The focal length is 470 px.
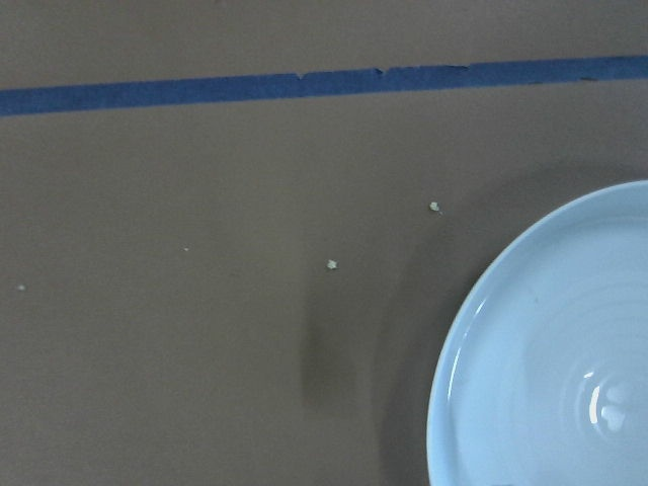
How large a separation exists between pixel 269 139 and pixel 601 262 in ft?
0.46

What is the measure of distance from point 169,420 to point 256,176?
10.1 centimetres

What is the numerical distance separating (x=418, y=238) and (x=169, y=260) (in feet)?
0.33

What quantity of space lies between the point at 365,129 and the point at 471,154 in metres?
0.04

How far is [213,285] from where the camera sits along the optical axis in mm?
184

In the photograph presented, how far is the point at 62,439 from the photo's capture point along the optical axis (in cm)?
18.0

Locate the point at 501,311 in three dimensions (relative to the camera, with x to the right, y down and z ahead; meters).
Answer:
(0.070, 0.026, 0.185)

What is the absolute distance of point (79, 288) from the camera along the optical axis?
0.586ft

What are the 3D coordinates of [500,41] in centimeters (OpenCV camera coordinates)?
(7.3, -8.4, 19.4)

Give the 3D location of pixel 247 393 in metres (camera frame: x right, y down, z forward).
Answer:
(-0.030, 0.058, 0.187)

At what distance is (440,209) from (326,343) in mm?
72

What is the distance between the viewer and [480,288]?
7.09 inches

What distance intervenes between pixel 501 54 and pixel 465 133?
0.04 meters

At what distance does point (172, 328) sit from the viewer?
0.600 feet

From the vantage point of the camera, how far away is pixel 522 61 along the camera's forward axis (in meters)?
0.20

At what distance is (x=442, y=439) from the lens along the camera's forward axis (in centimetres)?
18.1

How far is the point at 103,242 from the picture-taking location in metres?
0.18

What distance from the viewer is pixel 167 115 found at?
18.0 centimetres
